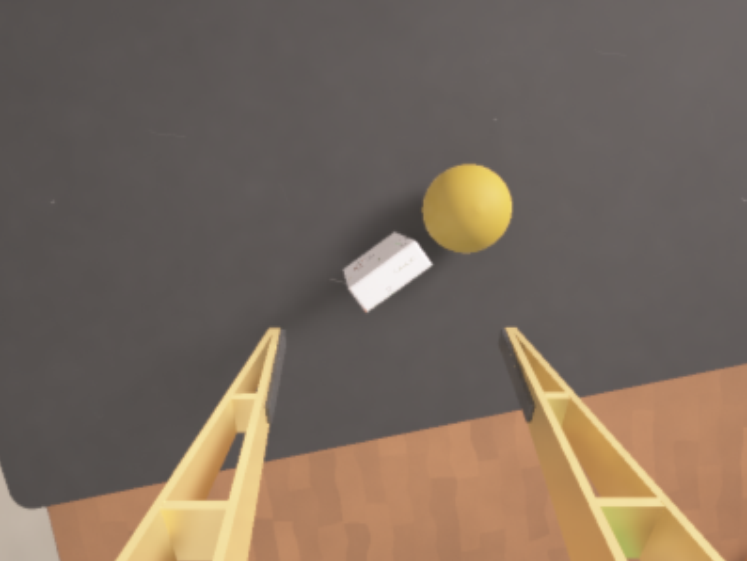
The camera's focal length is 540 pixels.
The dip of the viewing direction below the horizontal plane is 81 deg.
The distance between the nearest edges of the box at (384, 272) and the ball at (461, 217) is 1.2 centimeters.
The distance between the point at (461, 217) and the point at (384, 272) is 4.8 centimeters.
